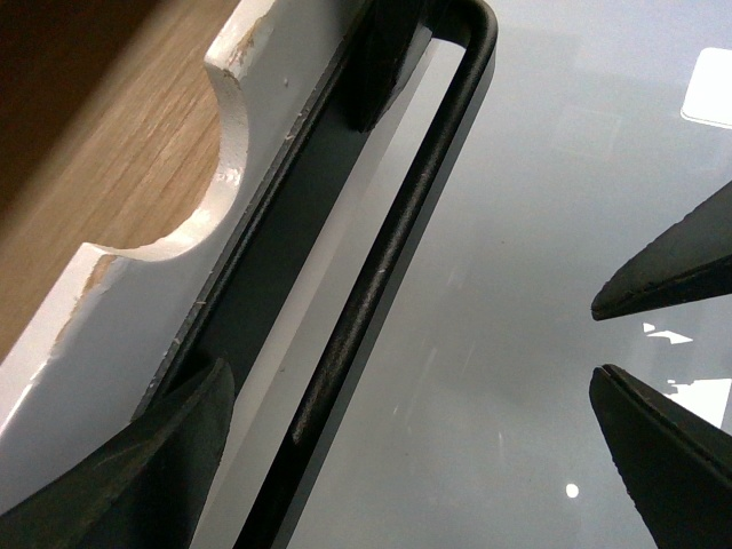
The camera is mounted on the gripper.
Operator: Need depth of the point at (707, 221) from the camera. Use a full sentence.
Robot: In camera coordinates, the point at (707, 221) has a depth of 4.2 inches.
Operator: Let me know the depth of the point at (120, 516). Use a full sentence.
Robot: From the look of it, the point at (120, 516) is 2.5 inches from the camera.
Operator: What's the distance from my viewpoint to the point at (378, 244)? Use a full sentence.
Robot: The point at (378, 244) appears at a camera distance of 4.1 inches.
Operator: Looking at this photo, what's the depth of the point at (21, 307)? Use a full sentence.
Robot: Measured from the camera, the point at (21, 307) is 6.4 inches away.
